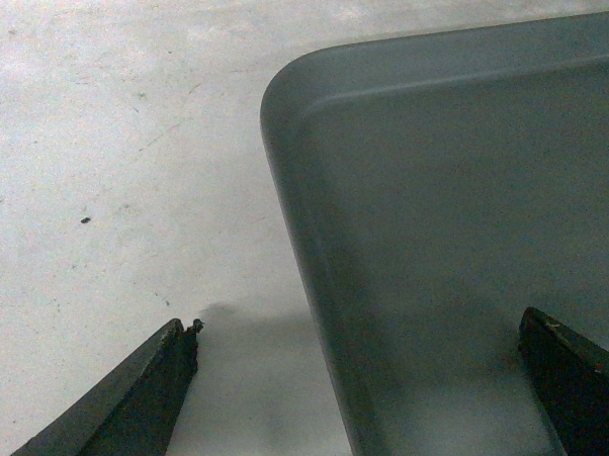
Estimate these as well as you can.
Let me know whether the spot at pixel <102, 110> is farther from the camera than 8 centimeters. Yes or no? Yes.
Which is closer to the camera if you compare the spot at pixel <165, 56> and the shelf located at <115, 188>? The closer one is the shelf located at <115, 188>.
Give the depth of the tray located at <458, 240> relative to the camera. I'd say 12 centimeters.
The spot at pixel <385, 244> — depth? 12 centimeters.
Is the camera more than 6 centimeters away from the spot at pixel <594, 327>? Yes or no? Yes.
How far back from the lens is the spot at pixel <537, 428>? Looks like 9 centimeters.
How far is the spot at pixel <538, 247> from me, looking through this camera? The depth is 12 centimeters.
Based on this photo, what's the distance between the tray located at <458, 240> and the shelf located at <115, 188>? 11 centimeters
